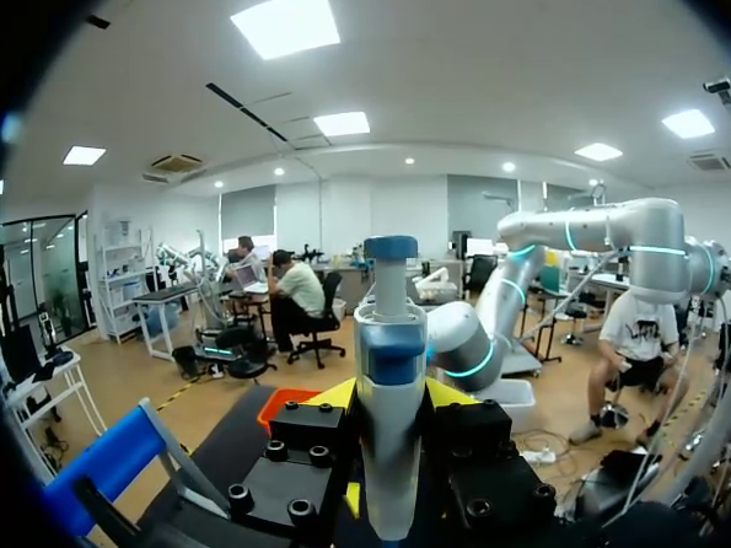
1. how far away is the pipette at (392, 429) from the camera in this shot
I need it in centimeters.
Around 7.9 cm.
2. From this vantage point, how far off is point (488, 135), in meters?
Around 2.942 m.
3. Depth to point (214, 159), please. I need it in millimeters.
Around 3351 mm.
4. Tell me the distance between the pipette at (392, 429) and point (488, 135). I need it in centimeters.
Around 384.8 cm.
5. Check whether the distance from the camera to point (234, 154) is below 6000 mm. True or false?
True.
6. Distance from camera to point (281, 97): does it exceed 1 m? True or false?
True.
